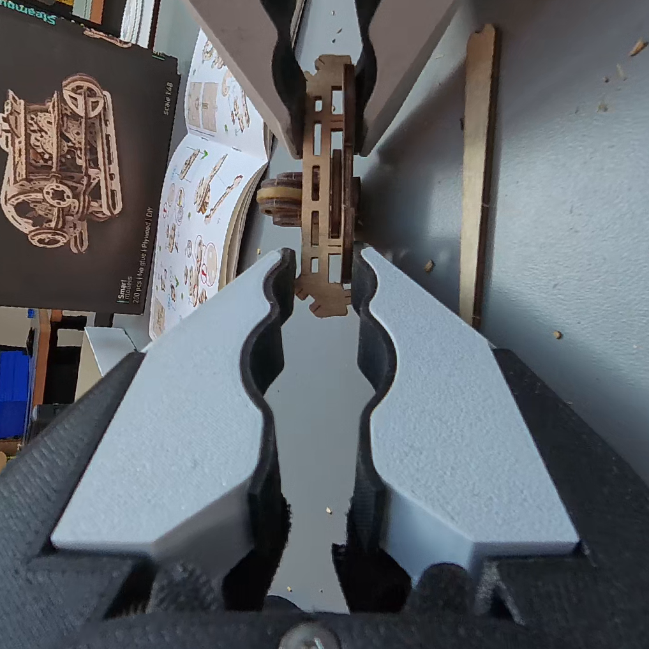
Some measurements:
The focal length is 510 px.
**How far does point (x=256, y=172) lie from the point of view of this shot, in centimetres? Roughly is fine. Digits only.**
23

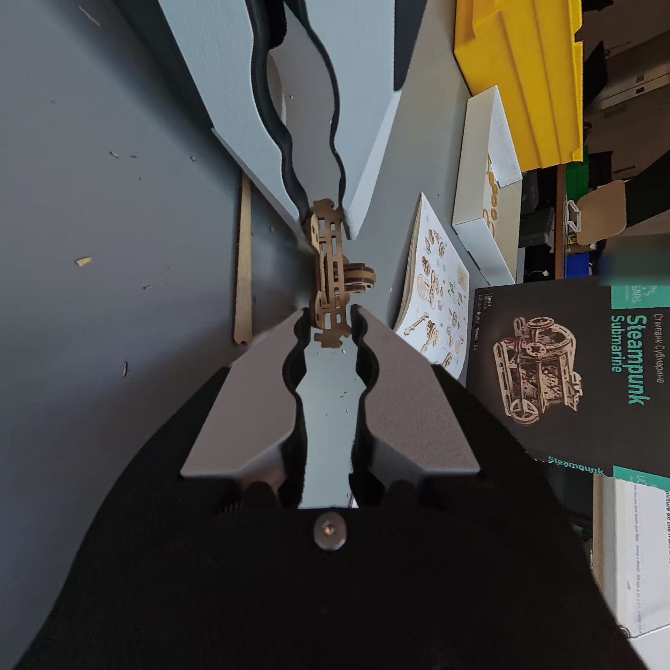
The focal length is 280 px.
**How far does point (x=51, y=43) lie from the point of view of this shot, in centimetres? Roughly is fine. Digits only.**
9

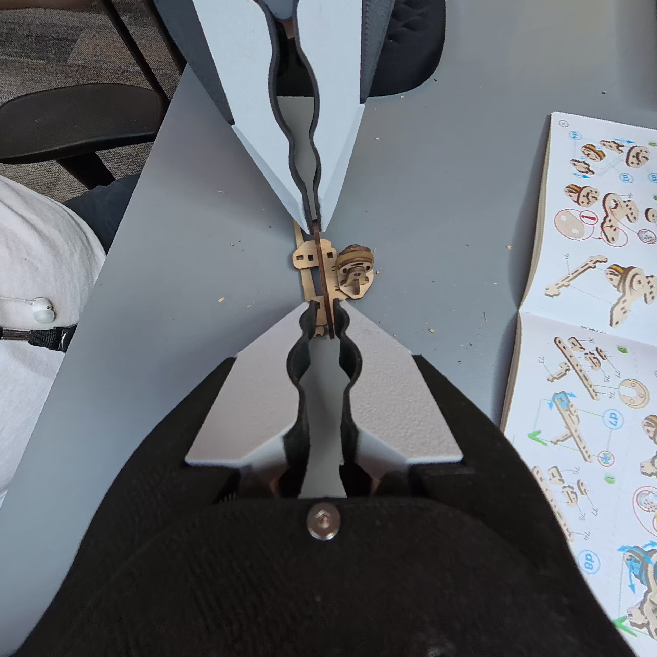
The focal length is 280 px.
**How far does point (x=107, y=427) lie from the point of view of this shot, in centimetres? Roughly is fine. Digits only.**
16

